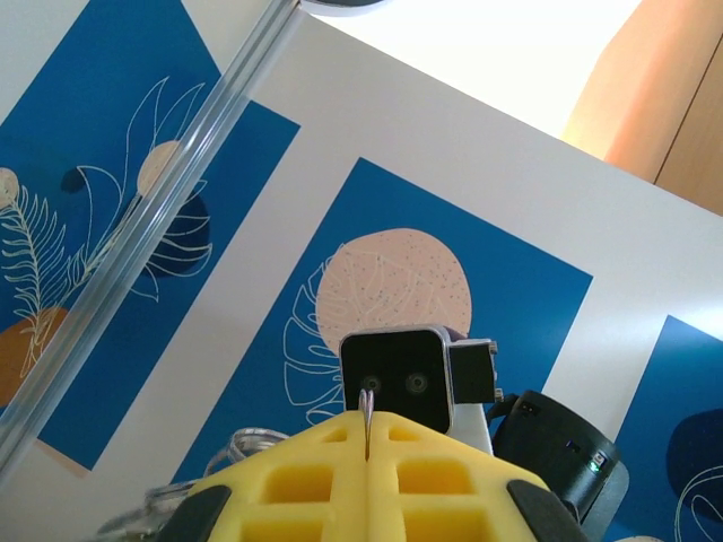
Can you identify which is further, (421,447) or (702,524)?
(702,524)

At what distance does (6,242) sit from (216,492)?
1.887 feet

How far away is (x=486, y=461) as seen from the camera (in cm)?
7.0

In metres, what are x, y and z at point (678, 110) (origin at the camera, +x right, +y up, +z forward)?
(0.686, 0.348, 0.953)

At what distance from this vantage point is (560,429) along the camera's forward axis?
0.721ft

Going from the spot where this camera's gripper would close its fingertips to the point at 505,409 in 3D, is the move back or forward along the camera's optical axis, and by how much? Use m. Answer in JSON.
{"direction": "forward", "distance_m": 0.162}

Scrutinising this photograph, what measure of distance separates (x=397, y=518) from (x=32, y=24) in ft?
1.77

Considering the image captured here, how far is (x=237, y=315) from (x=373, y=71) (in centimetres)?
46.4

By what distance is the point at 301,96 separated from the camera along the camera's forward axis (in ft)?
2.44

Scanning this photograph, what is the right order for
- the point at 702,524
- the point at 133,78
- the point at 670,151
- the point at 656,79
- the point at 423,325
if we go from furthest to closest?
1. the point at 656,79
2. the point at 670,151
3. the point at 702,524
4. the point at 133,78
5. the point at 423,325

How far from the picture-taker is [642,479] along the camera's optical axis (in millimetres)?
633

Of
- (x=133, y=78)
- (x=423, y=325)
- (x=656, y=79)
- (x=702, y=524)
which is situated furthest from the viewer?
(x=656, y=79)

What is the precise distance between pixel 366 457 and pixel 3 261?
594 millimetres

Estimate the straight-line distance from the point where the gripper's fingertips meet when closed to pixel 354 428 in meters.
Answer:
0.01

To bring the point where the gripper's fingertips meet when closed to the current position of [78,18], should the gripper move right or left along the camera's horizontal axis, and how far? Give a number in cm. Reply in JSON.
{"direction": "left", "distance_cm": 29.0}

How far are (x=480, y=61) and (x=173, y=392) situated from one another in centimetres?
86.0

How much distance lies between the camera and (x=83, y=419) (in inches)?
25.81

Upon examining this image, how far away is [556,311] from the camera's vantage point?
678mm

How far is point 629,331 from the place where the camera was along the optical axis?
67.1 cm

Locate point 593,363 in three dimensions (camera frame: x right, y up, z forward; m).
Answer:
(0.348, -0.139, 0.663)

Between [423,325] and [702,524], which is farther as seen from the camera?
[702,524]

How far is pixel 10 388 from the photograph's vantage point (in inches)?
24.01

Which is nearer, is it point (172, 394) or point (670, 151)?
point (172, 394)

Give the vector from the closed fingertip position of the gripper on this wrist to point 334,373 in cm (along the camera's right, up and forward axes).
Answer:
(-4.2, -11.9, 57.2)

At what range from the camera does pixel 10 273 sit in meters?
0.52

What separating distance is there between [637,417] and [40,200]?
0.84 meters

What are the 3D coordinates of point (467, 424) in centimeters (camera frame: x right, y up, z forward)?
(4.0, -5.9, 16.9)
